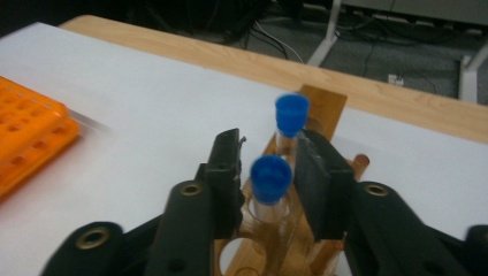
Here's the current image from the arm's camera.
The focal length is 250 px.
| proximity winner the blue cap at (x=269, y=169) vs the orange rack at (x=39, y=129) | the blue cap |
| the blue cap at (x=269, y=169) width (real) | 13 mm |
